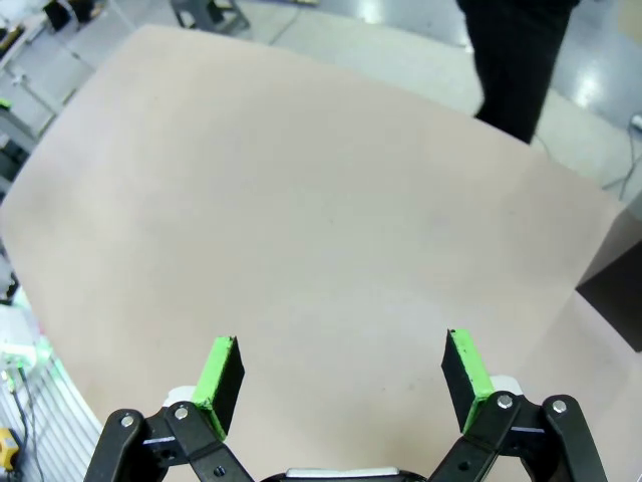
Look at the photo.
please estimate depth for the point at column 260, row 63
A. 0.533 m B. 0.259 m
A. 0.533 m

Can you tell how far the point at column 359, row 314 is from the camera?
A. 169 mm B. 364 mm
B. 364 mm

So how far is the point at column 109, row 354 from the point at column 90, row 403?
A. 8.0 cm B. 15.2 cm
A. 8.0 cm

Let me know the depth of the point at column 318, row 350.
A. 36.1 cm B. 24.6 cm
A. 36.1 cm

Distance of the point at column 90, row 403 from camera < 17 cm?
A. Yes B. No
B. No

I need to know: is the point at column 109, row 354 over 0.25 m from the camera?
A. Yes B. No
A. Yes

